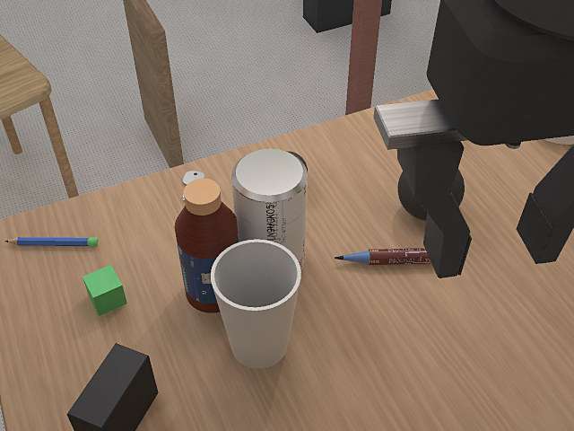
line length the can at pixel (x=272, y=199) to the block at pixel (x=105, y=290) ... 17.9 cm.
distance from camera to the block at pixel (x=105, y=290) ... 65.6 cm.
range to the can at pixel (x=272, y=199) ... 60.6 cm.
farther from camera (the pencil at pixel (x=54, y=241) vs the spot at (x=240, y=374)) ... The pencil at pixel (x=54, y=241).
